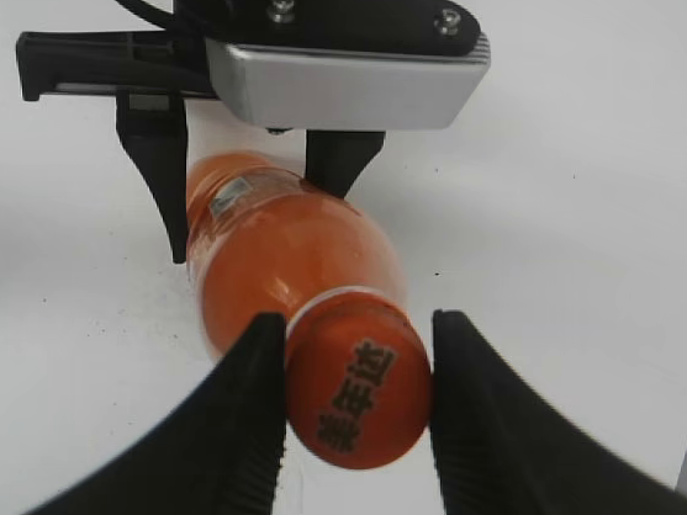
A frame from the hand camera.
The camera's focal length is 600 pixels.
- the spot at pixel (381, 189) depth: 36.8 centimeters
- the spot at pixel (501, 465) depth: 7.2 centimeters
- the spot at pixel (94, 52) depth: 21.4 centimeters
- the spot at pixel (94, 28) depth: 30.1 centimeters
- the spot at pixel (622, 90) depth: 40.0 centimeters
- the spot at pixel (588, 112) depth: 39.7 centimeters
